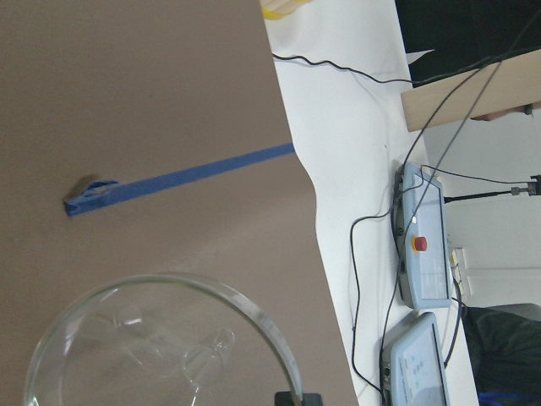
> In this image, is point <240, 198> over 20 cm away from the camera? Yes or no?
Yes
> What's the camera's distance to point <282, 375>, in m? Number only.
0.258
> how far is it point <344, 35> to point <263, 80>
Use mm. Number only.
454
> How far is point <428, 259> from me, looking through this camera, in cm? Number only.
82.7
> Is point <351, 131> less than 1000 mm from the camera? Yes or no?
Yes
